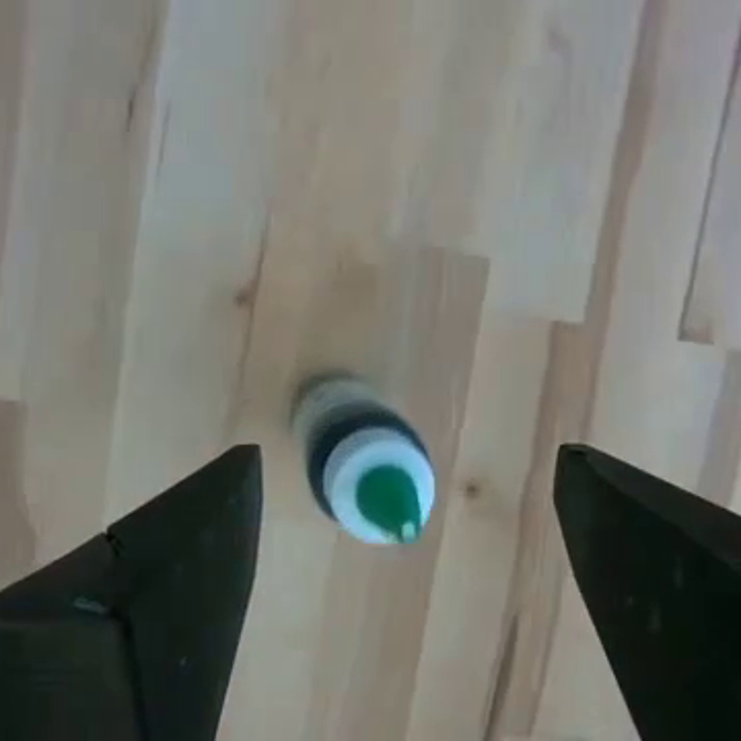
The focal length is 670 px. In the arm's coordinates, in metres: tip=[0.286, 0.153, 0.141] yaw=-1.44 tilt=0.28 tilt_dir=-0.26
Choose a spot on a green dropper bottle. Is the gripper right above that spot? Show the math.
Green dropper bottle: at (369, 464)
Spot straight below the gripper: (346, 373)
Error right in the picture ≈ -0.002 m
Error up in the picture ≈ -0.012 m
Picture right, in the arm's axes = (cos(yaw), sin(yaw)) = (cos(-1.44), sin(-1.44)) = (0.130, -0.991)
Picture up, in the arm's axes = (-sin(yaw), cos(yaw)) = (0.991, 0.130)
Move = error right × picture right + error up × picture up = -0.002 × (0.130, -0.991) + (-0.012) × (0.991, 0.130) = (-0.012, 0.000) m
Goal = tip + move = (0.286, 0.153) + (-0.012, 0.000) = (0.274, 0.153) m
Distance to move = √((-0.012)² + 0.000²) = 0.012 m
Lined up (within 0.02 m)? 0.012 < 0.02, so yes
